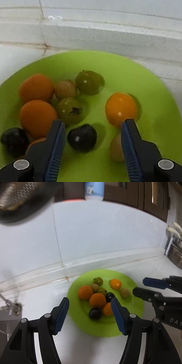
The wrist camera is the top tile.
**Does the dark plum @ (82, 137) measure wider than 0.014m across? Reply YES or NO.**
YES

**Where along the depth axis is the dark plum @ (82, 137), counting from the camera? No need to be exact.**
About 0.18m from the camera.

